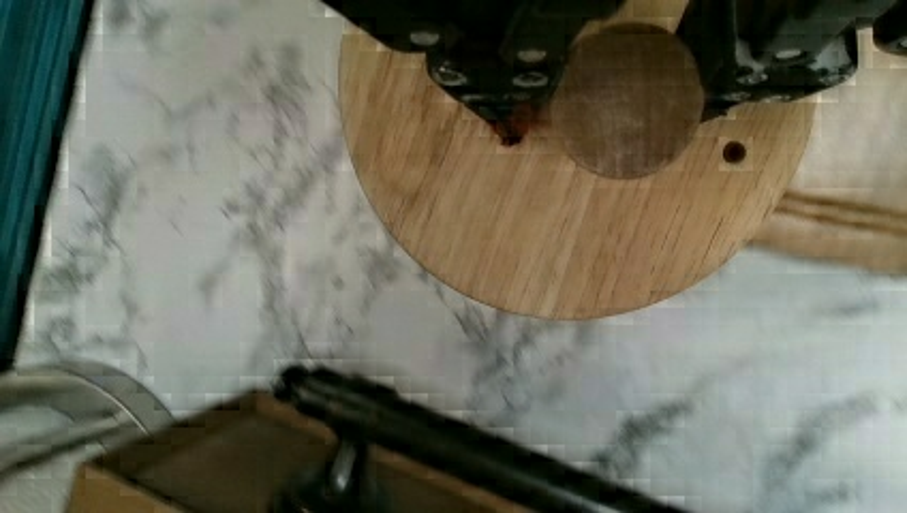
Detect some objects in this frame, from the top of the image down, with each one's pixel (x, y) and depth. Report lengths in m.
teal object: [41, 41]; 0.416 m
light wooden board: [846, 201]; 0.276 m
black metal rod: [354, 407]; 0.266 m
cardboard box: [234, 456]; 0.290 m

